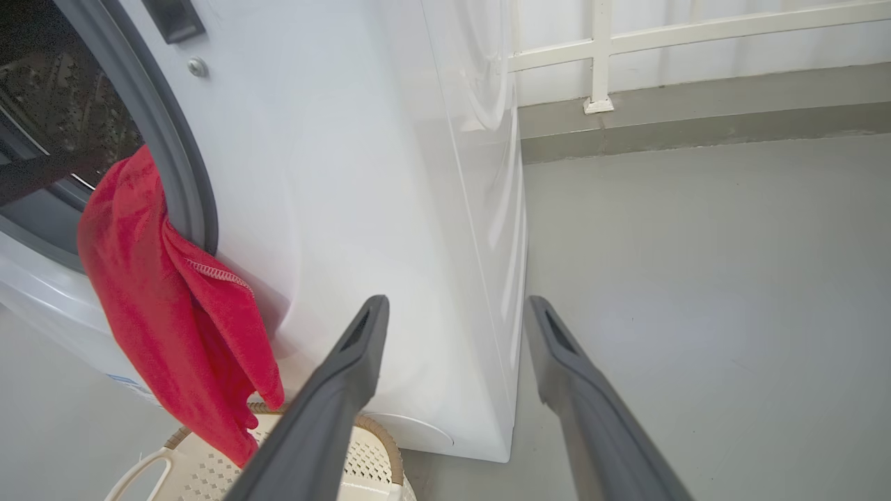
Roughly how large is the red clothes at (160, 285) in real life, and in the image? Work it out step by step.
Physical size: about 21.6 cm
Endpoints: (94, 193), (247, 404)
Size in pixels = sqrt((247 - 94)^2 + (404 - 193)^2) = 261 px
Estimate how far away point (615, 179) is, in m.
0.817
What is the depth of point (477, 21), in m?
0.252
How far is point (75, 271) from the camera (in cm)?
32.1
